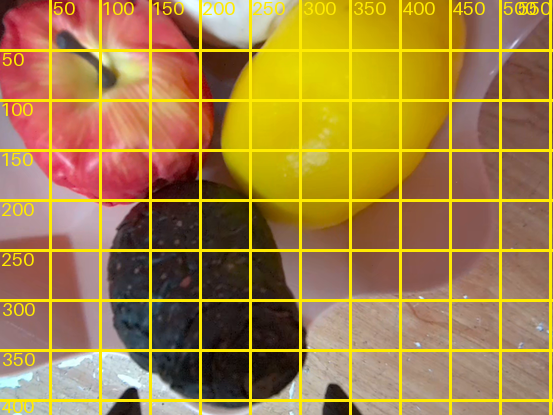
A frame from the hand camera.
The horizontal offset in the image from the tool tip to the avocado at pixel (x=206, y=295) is 0.5 cm left.
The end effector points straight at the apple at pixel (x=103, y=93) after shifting 3.6 cm left and 7.2 cm up.
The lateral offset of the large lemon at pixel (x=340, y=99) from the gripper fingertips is 3.1 cm right.
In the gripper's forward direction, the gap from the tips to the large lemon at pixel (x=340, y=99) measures 3.2 cm.
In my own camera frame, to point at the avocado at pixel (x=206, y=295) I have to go up.
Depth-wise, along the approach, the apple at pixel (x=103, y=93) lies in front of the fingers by 4.0 cm.
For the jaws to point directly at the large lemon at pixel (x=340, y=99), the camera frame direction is up.
